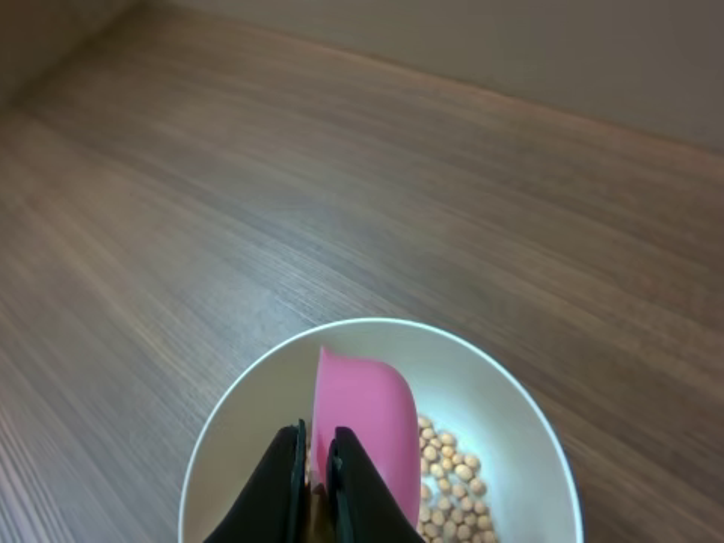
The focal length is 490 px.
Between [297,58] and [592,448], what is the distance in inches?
19.49

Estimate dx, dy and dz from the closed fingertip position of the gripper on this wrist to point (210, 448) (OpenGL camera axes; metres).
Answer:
(-0.066, -0.053, -0.140)

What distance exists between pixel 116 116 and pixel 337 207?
36.2cm

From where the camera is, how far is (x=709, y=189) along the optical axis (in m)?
0.366

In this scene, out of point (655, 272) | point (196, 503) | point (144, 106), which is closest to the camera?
point (196, 503)

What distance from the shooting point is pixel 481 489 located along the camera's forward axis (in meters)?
0.252

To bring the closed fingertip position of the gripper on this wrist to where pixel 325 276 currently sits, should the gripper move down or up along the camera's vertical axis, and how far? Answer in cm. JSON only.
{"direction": "up", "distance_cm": 3.1}

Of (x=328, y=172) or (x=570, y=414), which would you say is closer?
(x=570, y=414)

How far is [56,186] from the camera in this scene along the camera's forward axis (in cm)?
54.6

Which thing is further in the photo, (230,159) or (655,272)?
(230,159)

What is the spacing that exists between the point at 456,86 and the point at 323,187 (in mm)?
166

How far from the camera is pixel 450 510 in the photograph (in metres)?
0.251

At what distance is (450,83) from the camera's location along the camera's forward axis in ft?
1.594

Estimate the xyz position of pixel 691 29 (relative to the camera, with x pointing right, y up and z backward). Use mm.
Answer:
(209, 155, -330)

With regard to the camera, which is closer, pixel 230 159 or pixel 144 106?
pixel 230 159

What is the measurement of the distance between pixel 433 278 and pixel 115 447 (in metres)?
0.272

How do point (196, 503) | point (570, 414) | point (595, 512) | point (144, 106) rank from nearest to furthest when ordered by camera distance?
1. point (196, 503)
2. point (595, 512)
3. point (570, 414)
4. point (144, 106)

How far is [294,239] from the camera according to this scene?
0.424 m

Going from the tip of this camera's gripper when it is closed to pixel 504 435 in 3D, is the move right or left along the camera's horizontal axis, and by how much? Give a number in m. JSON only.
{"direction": "right", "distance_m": 0.075}

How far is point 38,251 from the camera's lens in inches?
19.36

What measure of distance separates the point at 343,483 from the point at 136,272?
43.0 cm

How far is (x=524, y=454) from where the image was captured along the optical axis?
224 mm

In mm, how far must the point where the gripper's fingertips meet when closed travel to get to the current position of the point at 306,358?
165

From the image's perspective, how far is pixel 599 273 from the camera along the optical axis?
1.145 ft

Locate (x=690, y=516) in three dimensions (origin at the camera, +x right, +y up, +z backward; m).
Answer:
(0.168, -0.127, -0.267)

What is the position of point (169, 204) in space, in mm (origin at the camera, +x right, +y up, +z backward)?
(-197, 69, -483)

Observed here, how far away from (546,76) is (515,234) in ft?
0.483
